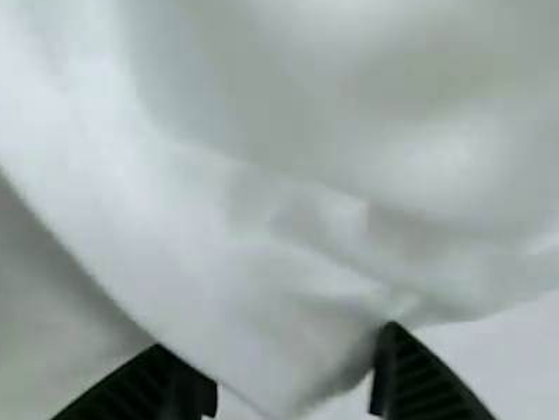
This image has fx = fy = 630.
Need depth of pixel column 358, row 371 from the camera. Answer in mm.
Roughly 126 mm.

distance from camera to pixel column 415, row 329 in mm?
Roughly 126 mm.

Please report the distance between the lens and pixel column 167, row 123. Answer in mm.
Roughly 108 mm.

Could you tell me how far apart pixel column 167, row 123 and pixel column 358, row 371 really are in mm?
Roughly 62 mm.

